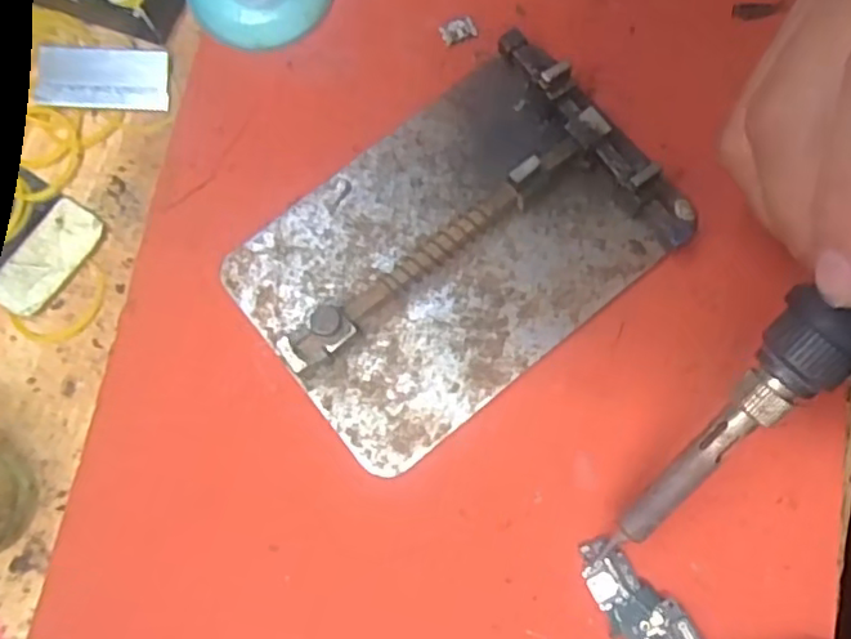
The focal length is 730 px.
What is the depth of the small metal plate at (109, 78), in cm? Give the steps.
Edge pixels: (36, 77), (169, 81)
Real span ≈ 4.1 cm
Span in pixels = √((169 - 36)² + (81 - 77)²) = 133 px
Distance = focal length × real span / span in pixels = 730 × 4.1 / 133 = 22.5 cm
